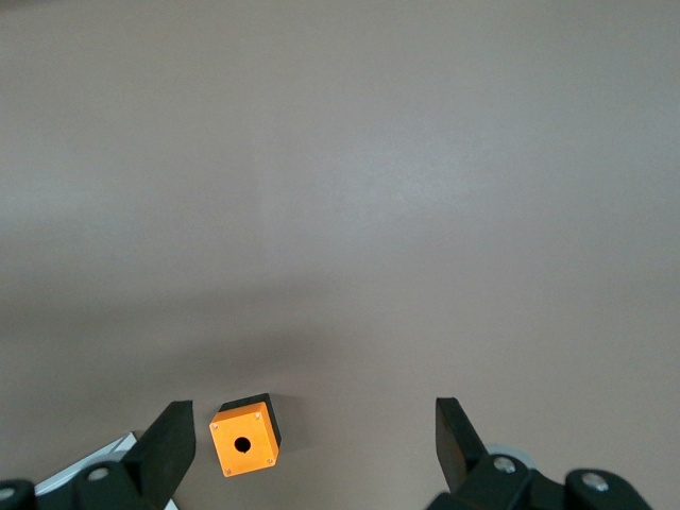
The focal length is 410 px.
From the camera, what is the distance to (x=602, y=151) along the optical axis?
22.79 inches

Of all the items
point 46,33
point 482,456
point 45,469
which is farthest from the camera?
point 45,469

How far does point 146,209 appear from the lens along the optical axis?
1.903ft

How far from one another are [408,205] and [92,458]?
0.58m

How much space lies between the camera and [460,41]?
564mm

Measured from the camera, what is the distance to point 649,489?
622 mm

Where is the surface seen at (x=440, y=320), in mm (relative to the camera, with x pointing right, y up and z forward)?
(142, -93, 598)

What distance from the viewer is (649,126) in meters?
0.58

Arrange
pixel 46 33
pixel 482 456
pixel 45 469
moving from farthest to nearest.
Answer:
pixel 45 469 > pixel 46 33 > pixel 482 456

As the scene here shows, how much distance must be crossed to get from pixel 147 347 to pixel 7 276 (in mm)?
222

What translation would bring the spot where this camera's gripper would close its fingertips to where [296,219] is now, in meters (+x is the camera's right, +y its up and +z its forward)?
(-0.054, 0.113, 0.420)

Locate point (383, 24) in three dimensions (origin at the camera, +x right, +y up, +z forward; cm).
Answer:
(5.6, 31.8, 56.1)

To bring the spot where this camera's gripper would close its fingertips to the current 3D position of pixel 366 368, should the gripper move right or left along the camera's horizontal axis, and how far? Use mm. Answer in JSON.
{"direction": "right", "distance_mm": 45}

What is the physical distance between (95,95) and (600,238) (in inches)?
29.31

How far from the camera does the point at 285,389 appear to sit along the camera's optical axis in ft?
1.98

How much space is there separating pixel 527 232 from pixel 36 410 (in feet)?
2.51

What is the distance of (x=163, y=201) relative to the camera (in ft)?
1.90

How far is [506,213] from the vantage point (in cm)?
58.6

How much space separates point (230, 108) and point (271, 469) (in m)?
0.53

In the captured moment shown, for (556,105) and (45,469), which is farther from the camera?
(45,469)

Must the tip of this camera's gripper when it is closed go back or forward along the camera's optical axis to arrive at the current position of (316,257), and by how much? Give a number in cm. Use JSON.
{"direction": "forward", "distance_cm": 42.5}

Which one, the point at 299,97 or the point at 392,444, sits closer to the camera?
the point at 299,97

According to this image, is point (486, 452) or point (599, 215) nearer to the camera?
point (486, 452)

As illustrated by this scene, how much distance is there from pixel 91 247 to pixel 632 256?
0.78 meters

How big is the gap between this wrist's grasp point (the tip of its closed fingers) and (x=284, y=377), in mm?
461

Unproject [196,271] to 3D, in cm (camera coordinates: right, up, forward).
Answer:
(-21.0, -2.1, 58.8)

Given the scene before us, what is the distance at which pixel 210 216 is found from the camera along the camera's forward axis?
1.909ft
